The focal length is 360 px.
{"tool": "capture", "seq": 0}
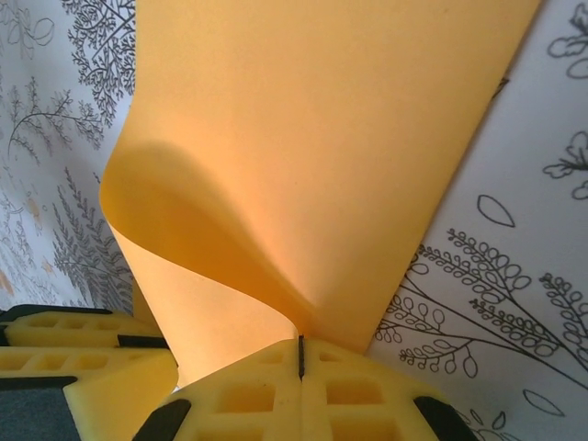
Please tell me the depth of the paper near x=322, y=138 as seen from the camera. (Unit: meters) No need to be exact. about 0.07 m
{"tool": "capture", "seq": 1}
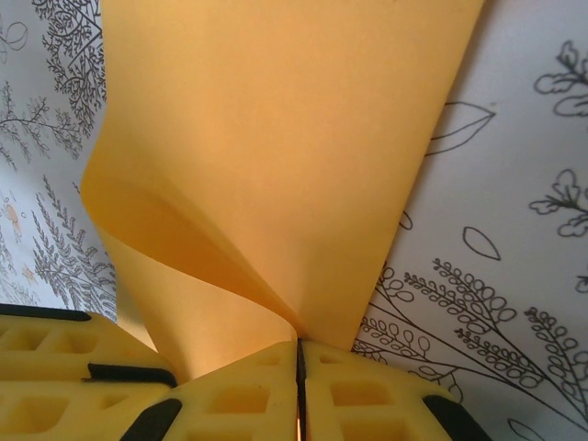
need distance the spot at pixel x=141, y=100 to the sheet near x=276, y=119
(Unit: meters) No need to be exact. about 0.05 m
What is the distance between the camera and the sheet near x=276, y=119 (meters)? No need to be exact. about 0.07 m
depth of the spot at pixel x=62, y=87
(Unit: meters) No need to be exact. about 0.12 m
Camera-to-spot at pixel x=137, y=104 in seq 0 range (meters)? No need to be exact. about 0.10 m
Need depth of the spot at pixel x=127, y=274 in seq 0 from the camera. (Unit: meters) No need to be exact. about 0.16 m
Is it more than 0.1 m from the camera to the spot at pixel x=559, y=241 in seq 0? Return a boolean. false
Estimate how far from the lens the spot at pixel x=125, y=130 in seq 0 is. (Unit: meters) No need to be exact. about 0.11 m
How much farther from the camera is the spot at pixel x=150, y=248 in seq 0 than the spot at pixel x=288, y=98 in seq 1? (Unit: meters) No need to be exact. 0.03 m
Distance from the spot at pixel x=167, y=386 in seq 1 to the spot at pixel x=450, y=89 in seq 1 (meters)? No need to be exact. about 0.09 m
